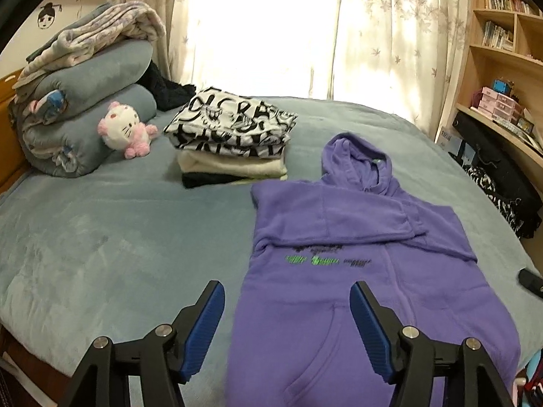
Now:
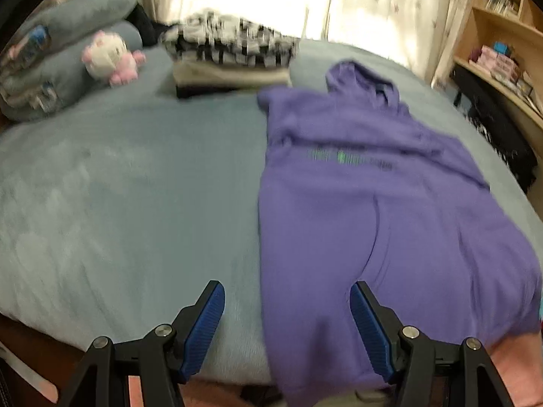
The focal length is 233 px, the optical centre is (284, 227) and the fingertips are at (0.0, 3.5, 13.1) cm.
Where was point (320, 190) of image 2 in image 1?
[287, 300]
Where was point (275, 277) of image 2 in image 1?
[238, 374]
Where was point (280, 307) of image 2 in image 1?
[238, 393]
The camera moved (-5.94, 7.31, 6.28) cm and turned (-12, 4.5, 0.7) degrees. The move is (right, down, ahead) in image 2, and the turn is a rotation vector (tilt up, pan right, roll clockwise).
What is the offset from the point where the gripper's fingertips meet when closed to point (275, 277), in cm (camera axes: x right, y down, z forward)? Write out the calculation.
Same point in image 1: (238, 374)
Lens distortion: too large to triangulate
Depth ~ 17.6 cm
Right of the camera = (x - centre x) * depth / focal length = (275 - 284) * 17.6 / 233 = -0.7 cm
Down from the camera = (y - centre y) * depth / focal length = (277 - 227) * 17.6 / 233 = 3.8 cm
Offset = (right, down, depth) - fingertips = (-0.7, 3.8, 17.6) - (0.0, 3.5, 13.1) = (-0.7, 0.3, 4.5) cm
Between the fingers? no
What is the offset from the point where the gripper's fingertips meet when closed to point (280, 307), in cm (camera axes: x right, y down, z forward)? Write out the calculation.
Same point in image 1: (238, 393)
Lens distortion: too large to triangulate
Depth ~ 16.3 cm
Right of the camera ~ -0.3 cm
Down from the camera ~ 5.8 cm
Offset = (right, down, depth) - fingertips = (-0.3, 5.8, 16.3) - (0.0, 3.5, 13.1) = (-0.3, 2.3, 3.2) cm
Between the fingers? no
